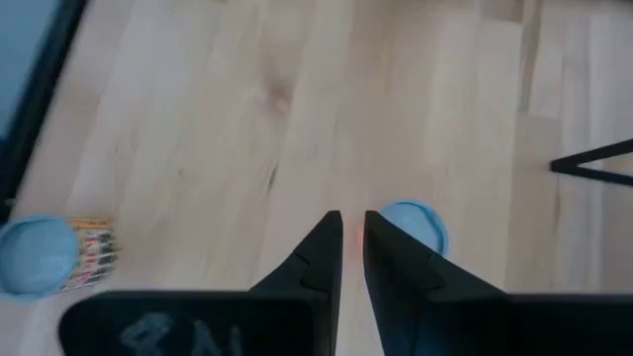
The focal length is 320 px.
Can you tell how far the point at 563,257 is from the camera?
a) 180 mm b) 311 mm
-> b
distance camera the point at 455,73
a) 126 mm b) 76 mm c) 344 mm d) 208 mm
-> c
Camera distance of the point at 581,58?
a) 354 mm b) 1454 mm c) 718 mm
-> a
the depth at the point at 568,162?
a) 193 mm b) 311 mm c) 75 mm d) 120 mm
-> b
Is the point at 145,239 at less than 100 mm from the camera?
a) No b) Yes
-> a
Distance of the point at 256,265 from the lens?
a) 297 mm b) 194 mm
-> a
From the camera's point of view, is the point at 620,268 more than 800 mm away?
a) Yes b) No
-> b
